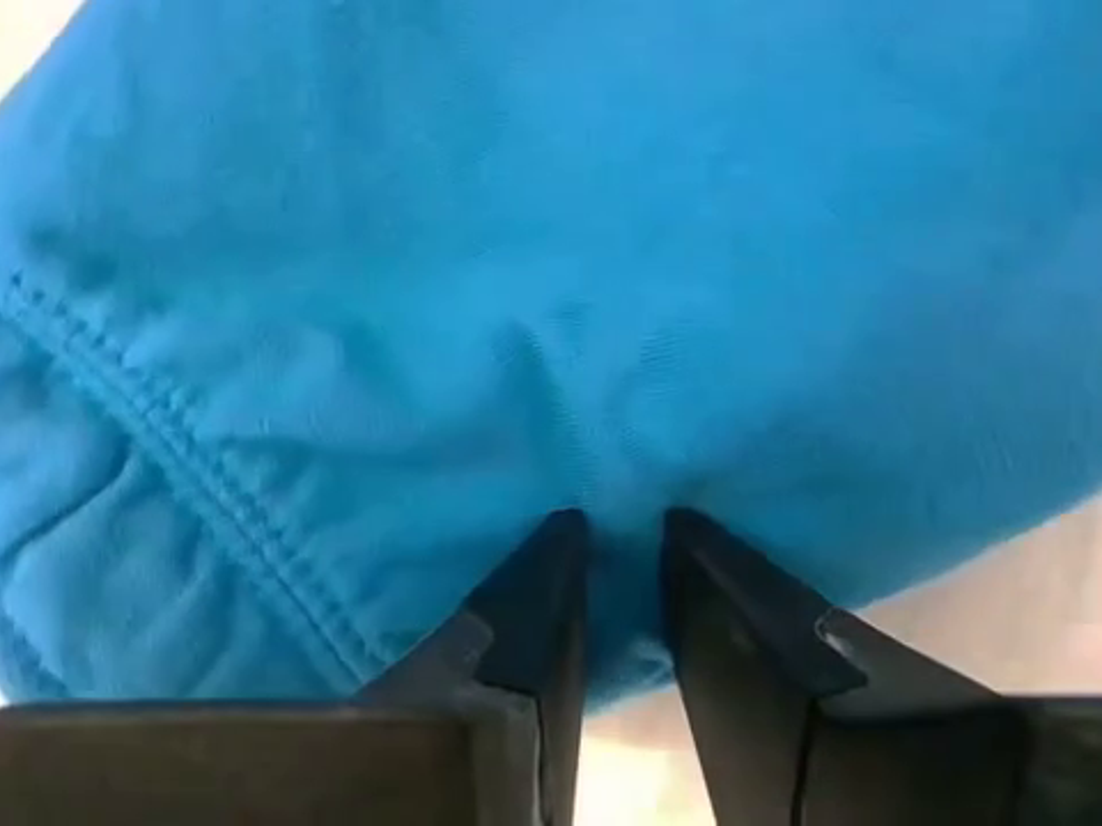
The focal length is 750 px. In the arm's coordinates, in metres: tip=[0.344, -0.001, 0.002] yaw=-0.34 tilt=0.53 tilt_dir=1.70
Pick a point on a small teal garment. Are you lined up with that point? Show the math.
Small teal garment: at (375, 276)
Where the gripper would land: (623, 549)
Error right in the picture: about -0.037 m
Error up in the picture: about 0.043 m
Picture right, in the arm's axes = (cos(yaw), sin(yaw)) = (cos(-0.34), sin(-0.34)) = (0.943, -0.333)
Picture up, in the arm's axes = (-sin(yaw), cos(yaw)) = (0.333, 0.943)
Move = error right * picture right + error up * picture up = -0.037 * (0.943, -0.333) + 0.043 * (0.333, 0.943) = (-0.021, 0.053) m
Goal = tip + move = (0.344, -0.001) + (-0.021, 0.053) = (0.323, 0.052) m
Distance to move = sqrt((-0.021)^2 + 0.053^2) = 0.057 m
Lined up (within 0.02 m)? 0.057 >= 0.02, so no
